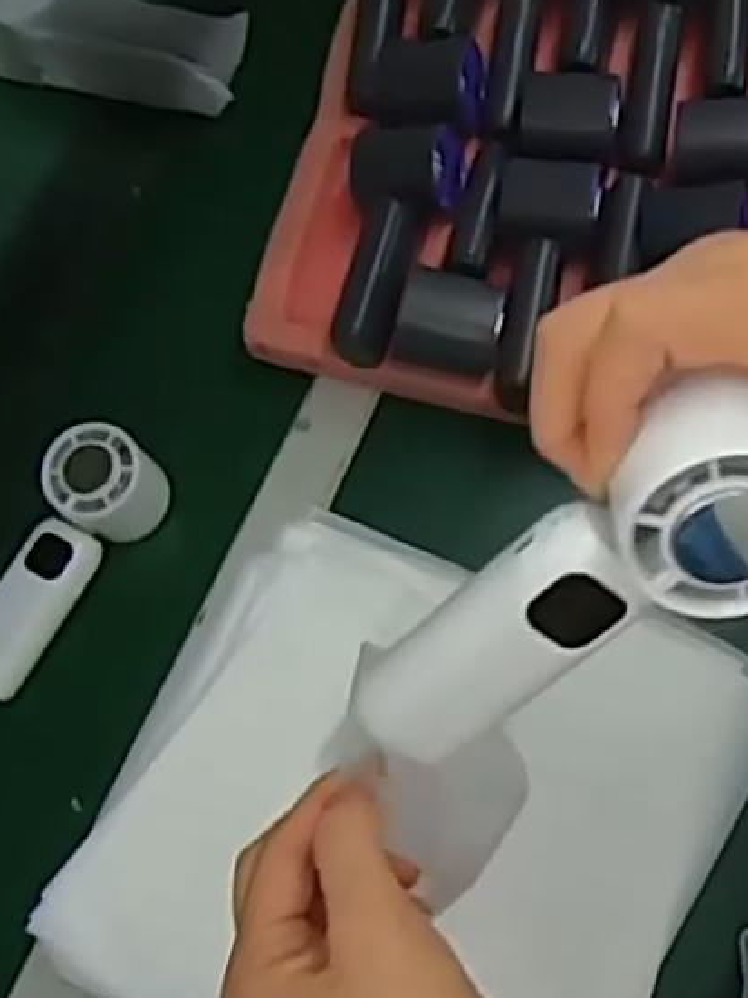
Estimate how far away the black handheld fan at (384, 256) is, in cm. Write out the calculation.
Edges: (402, 126), (375, 367)
Real span ~ 14.1 cm
Span in pixels = sqrt((402 - 375)**2 + (367 - 126)**2) = 243 px
Focal length ~ 1140 px
Depth = focal length * real span / span in pixels = 1140 * 14.1 / 243 = 66.1 cm
